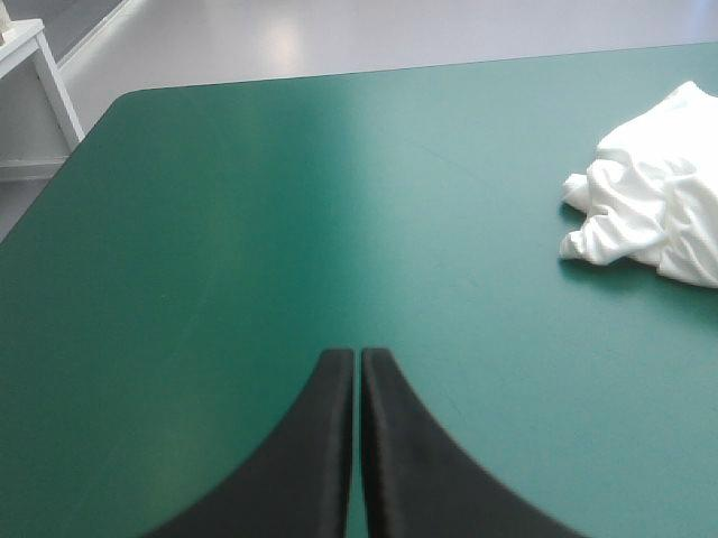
please estimate depth for the T-shirt at <651, 219>
Report lengths in metres.
=> Around 0.379m.
From this vantage point, how far off is the spot at pixel <430, 434>, in metres?
=> Around 0.082m.
For this photo, is the spot at pixel <291, 323> or the spot at pixel <344, 234> closer to the camera?
=> The spot at pixel <291, 323>.
please estimate depth for the spot at pixel <652, 291>
Report lengths in metres.
=> Around 0.368m.
What is the depth value of the spot at pixel <471, 279>, in metres?
=> Around 0.392m.
